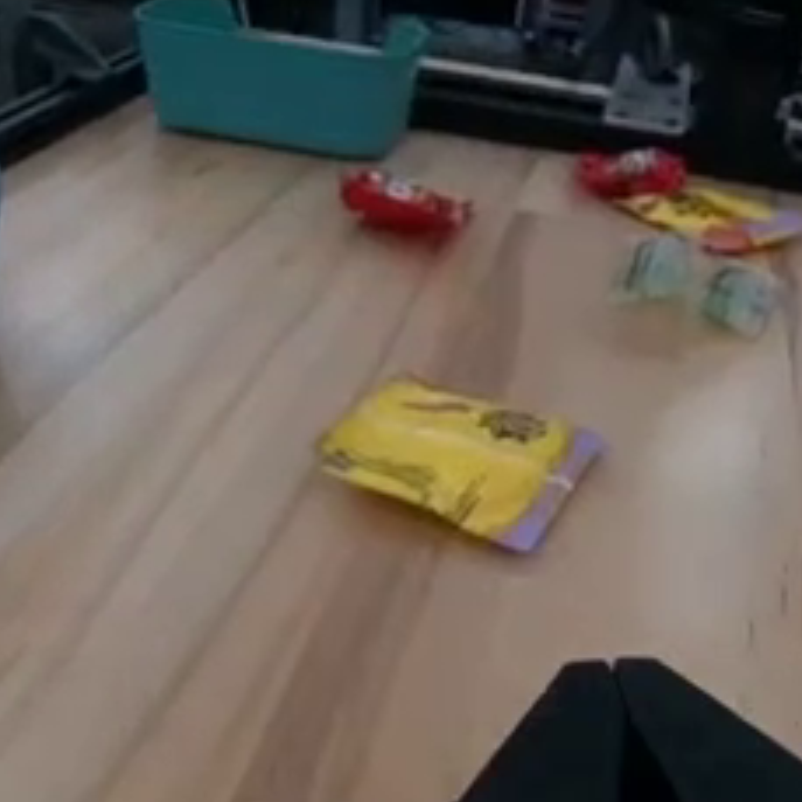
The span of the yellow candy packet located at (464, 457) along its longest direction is 76 mm.
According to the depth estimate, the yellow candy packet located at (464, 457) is 361 mm from the camera.
